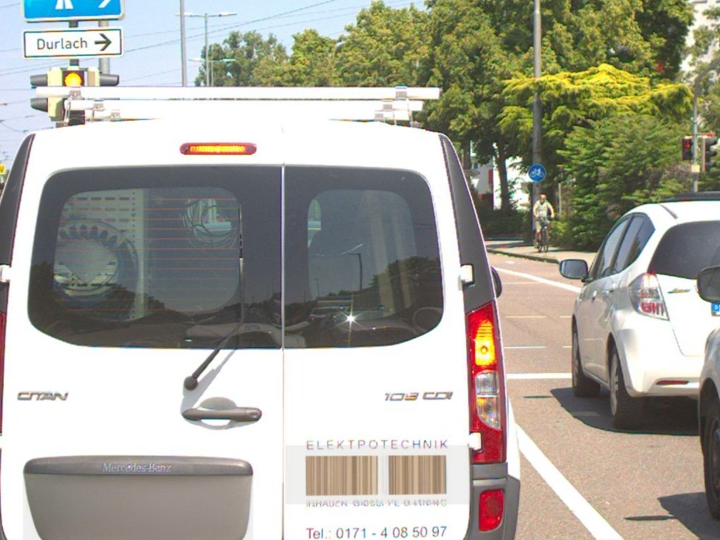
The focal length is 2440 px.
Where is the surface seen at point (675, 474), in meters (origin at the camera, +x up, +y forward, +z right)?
(-1.14, 13.75, 1.77)

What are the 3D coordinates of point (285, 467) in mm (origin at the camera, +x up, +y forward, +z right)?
(-581, 7252, -222)

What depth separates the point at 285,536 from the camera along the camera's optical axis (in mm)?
7271

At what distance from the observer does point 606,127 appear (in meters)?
75.1

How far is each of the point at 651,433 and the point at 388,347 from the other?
356 inches

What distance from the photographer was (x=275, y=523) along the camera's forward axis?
7281 millimetres

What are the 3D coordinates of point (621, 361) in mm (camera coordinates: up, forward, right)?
(-621, 16795, 1794)

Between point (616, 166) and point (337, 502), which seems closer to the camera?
point (337, 502)

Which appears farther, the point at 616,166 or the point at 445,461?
the point at 616,166

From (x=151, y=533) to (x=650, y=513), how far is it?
514cm

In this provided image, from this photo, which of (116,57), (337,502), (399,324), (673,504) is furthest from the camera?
(116,57)

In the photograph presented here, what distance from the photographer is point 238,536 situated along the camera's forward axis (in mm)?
7530

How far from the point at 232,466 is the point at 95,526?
0.47m

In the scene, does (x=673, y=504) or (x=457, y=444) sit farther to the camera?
(x=673, y=504)

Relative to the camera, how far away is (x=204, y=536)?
297 inches

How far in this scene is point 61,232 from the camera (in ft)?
24.4

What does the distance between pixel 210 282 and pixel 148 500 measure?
6.42 ft

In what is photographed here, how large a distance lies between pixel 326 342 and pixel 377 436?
0.32 meters

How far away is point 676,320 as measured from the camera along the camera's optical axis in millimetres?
15782

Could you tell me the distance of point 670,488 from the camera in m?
13.2

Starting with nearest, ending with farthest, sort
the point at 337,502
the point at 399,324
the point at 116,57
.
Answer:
the point at 337,502 → the point at 399,324 → the point at 116,57

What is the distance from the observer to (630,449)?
15101 millimetres

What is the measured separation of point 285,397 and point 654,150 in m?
64.6
